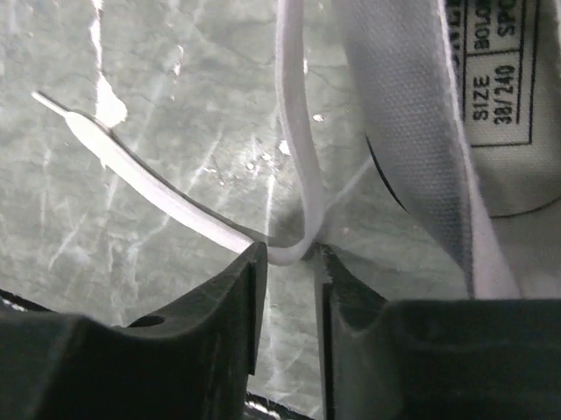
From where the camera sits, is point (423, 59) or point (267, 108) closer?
point (423, 59)

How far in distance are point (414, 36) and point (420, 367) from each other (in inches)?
2.32

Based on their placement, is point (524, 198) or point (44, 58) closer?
point (524, 198)

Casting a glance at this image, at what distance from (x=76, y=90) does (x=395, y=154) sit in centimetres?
14.4

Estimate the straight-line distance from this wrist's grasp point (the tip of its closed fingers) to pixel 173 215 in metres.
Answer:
0.06

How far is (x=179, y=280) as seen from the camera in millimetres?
185

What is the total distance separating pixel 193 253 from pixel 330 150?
8.1 centimetres

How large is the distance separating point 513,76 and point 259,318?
10.6cm

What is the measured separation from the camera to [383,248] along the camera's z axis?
14.3 cm

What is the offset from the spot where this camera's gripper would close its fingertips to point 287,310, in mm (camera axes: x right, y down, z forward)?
(0, 27, 20)

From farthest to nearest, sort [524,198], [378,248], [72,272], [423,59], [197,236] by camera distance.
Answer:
[72,272]
[197,236]
[378,248]
[524,198]
[423,59]

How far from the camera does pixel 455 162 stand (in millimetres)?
66

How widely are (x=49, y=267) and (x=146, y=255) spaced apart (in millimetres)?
69

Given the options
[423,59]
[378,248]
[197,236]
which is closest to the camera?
[423,59]

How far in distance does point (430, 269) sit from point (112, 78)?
0.477 feet

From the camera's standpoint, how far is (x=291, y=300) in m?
0.17

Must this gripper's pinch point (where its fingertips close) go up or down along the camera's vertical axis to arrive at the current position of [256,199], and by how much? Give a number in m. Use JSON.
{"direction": "up", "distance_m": 0.022}

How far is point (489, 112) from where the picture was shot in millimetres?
99

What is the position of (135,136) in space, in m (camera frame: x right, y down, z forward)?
(-0.060, -0.031, 0.162)

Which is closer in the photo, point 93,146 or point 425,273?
point 425,273

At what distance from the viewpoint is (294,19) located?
0.405 ft

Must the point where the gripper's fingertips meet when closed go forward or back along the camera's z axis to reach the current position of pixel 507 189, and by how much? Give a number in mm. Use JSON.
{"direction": "back", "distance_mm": 47}

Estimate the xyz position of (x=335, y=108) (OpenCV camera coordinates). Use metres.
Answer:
(0.019, -0.035, 0.130)

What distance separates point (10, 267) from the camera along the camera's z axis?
0.23m

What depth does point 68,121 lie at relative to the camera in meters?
0.17

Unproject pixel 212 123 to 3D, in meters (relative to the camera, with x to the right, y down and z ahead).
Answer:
(-0.026, -0.033, 0.148)

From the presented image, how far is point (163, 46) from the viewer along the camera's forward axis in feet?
0.47
